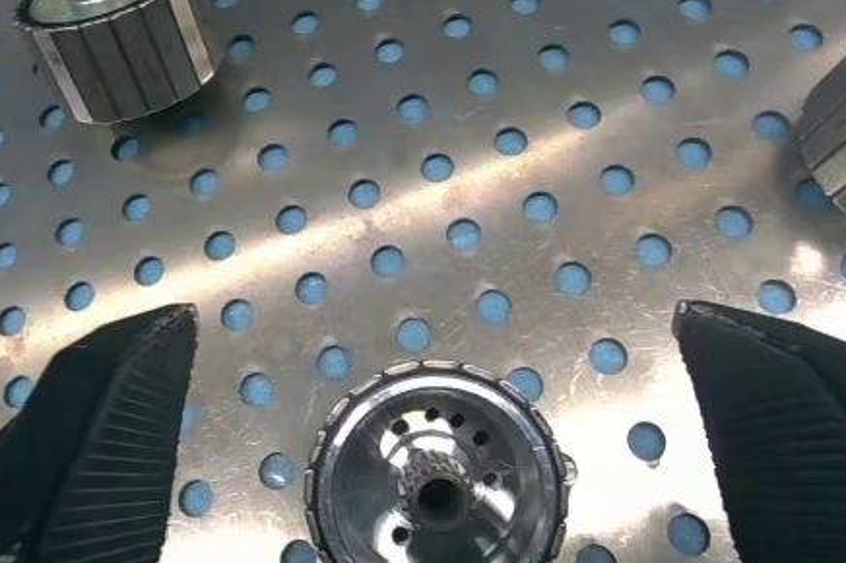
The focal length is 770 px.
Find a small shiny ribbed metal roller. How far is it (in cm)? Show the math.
Position in the image: (121, 37)
Endpoints: (47, 63), (196, 9)
Size in the image = √((196 − 47)² + (63 − 9)²) = 158 px
Actual size ≈ 3.9 cm
Depth = focal length × actual size ÷ size in the image = 770 × 3.9 ÷ 158 = 19.0 cm
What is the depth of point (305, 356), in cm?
17.5
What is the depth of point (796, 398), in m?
0.075
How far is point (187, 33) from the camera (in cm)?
19.5
